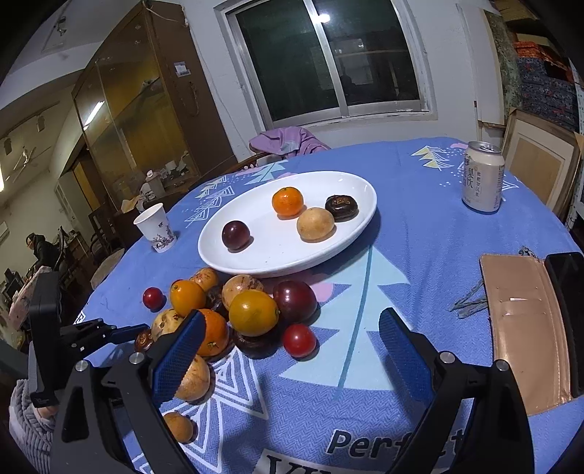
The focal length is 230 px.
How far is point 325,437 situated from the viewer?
11.1cm

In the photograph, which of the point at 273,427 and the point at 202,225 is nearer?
the point at 273,427

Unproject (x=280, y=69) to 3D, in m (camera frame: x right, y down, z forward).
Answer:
(-0.092, -1.215, 1.161)

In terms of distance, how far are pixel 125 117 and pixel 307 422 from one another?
1.840 m

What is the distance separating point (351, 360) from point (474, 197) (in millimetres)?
266

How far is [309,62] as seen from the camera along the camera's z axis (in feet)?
3.546

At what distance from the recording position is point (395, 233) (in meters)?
0.255

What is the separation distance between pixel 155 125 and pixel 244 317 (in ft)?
4.884

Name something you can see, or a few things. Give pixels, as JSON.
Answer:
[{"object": "tan wallet", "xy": [525, 324]}, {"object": "drink can", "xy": [481, 177]}, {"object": "dark phone", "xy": [569, 288]}]

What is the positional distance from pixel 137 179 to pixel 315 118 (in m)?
1.447

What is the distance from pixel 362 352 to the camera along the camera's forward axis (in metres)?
0.157

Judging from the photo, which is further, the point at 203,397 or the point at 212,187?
the point at 212,187

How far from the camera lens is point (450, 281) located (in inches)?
6.91

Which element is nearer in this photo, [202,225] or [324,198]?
[324,198]

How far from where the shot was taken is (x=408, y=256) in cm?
22.0

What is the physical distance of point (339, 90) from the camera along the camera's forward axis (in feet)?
3.737

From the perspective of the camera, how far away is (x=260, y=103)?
1324 mm

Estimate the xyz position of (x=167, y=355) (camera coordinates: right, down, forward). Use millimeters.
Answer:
(-49, 41, 70)
